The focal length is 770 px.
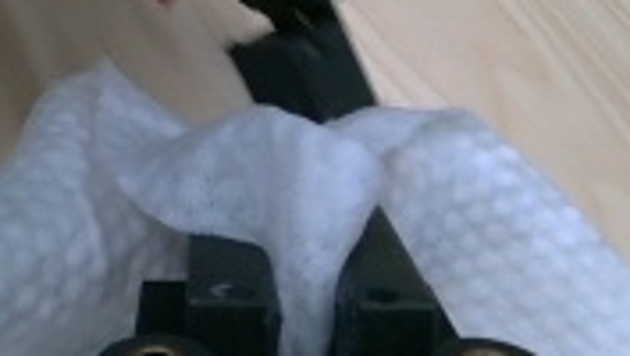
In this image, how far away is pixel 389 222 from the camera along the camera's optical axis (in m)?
0.092

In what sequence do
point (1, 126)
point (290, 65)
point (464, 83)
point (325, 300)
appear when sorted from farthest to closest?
point (464, 83), point (1, 126), point (290, 65), point (325, 300)

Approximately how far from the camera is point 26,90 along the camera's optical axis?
0.547 feet

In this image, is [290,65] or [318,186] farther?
[290,65]

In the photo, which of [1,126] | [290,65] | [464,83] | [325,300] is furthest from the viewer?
[464,83]

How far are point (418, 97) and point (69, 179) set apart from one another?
115 millimetres

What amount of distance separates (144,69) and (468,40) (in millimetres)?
81

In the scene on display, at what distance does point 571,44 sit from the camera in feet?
0.681

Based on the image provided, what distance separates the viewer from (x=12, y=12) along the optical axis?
0.177 m

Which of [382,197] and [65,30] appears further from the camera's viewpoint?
[65,30]

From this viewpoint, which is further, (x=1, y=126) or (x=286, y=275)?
(x=1, y=126)

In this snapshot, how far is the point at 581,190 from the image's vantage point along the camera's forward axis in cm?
18.4

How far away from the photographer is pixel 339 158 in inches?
3.50

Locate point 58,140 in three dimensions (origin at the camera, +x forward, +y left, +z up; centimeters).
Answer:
(9.1, 3.1, 0.5)

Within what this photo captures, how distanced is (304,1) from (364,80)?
0.016m

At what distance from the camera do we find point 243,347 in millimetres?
73

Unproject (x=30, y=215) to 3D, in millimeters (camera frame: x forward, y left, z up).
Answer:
(85, 33, -4)

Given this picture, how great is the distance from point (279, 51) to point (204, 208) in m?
0.037

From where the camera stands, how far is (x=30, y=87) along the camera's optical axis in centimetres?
16.7

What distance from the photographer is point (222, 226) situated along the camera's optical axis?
87 mm

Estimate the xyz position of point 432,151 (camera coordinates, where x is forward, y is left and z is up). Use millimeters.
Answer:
(92, -13, 3)
